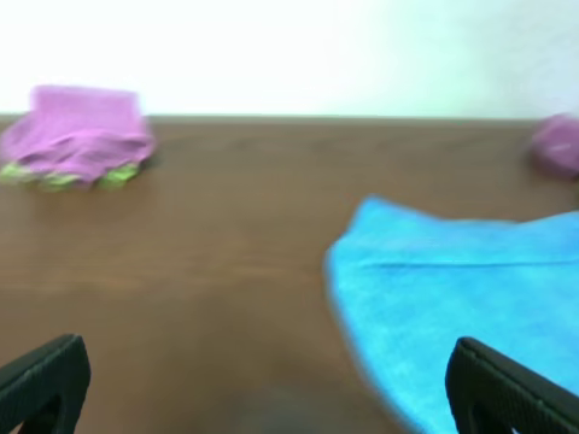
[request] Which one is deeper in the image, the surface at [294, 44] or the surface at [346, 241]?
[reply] surface at [294, 44]
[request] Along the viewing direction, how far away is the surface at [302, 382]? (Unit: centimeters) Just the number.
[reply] 26.8
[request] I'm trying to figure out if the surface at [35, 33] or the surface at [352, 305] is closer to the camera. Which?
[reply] surface at [352, 305]
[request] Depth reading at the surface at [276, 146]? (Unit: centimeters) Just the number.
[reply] 54.0
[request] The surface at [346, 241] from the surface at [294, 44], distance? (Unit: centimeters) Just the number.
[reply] 34.4
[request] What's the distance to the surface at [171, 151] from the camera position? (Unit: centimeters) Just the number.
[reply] 50.1
